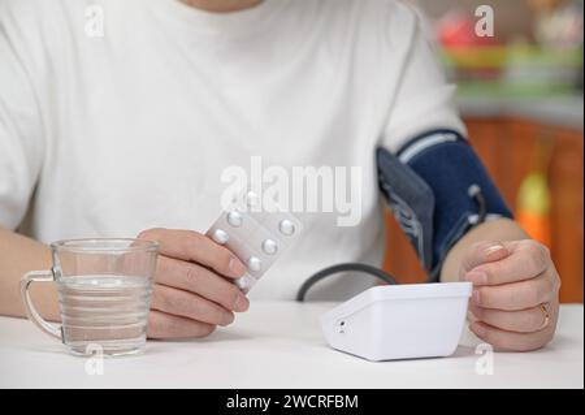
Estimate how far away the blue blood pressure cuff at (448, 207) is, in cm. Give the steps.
Endpoints: (377, 147), (443, 264)
Actual size: about 12.8 cm
Apparent size = sqrt((443 - 377)^2 + (264 - 147)^2) = 134 px
Focal length: about 1840 px
Depth = focal length * actual size / apparent size = 1840 * 12.8 / 134 = 175.8 cm
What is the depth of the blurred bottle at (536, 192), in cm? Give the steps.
Endpoints: (544, 136), (542, 243)
Actual size: about 21.7 cm
Apparent size = sqrt((544 - 542)^2 + (243 - 136)^2) = 107 px
Depth = focal length * actual size / apparent size = 1840 * 21.7 / 107 = 373.2 cm
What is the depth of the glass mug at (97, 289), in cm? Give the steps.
Endpoints: (20, 287), (152, 287)
Actual size: about 9.8 cm
Apparent size = 152 - 20 = 132 px
Depth = focal length * actual size / apparent size = 1840 * 9.8 / 132 = 136.6 cm
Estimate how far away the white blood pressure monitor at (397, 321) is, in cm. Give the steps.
Endpoints: (321, 326), (466, 320)
Actual size: about 10.8 cm
Apparent size = sqrt((466 - 321)^2 + (326 - 320)^2) = 145 px
Depth = focal length * actual size / apparent size = 1840 * 10.8 / 145 = 137.0 cm
